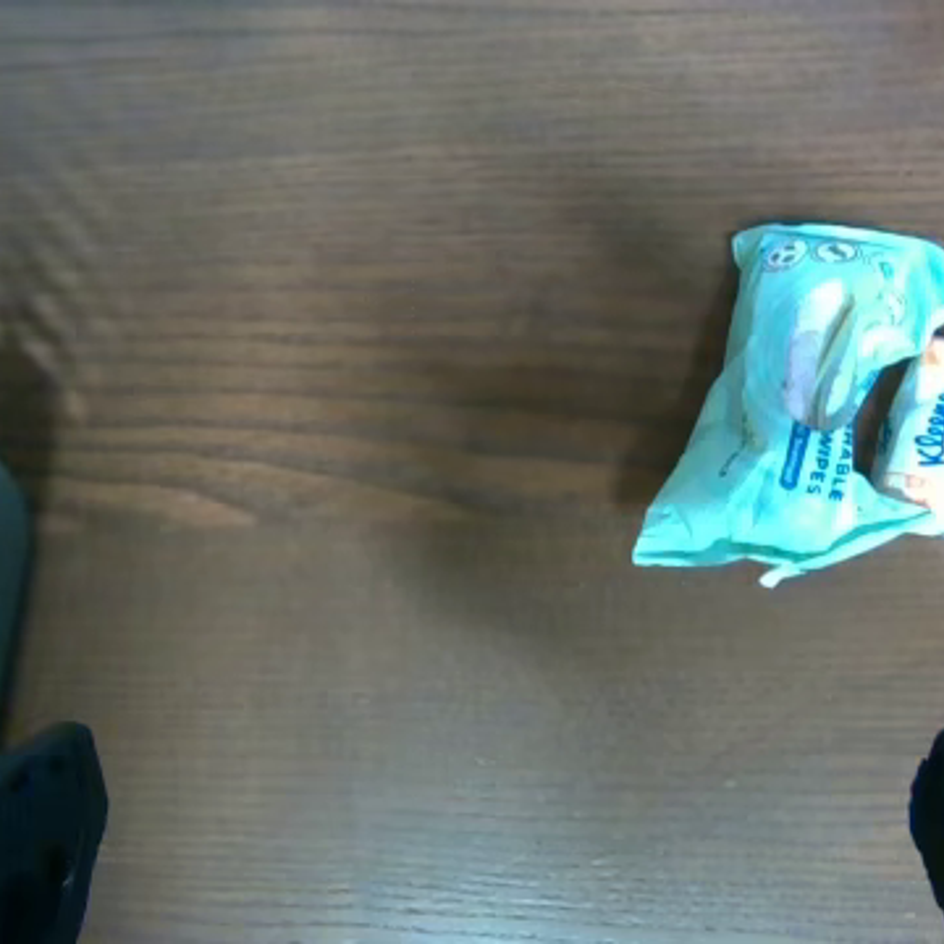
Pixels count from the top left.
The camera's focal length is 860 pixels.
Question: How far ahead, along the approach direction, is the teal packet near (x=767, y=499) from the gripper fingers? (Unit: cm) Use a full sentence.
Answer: Ignoring sideways offset, the teal packet near (x=767, y=499) is ahead of the fingertips along the gripper's pointing direction by 13.0 cm.

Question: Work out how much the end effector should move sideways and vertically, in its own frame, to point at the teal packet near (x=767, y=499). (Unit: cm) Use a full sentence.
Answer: It's 7.1 cm right and 3.4 cm down in the gripper's frame.

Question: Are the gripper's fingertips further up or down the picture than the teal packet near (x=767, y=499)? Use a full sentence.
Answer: In the picture, the gripper's fingertips appear further down.

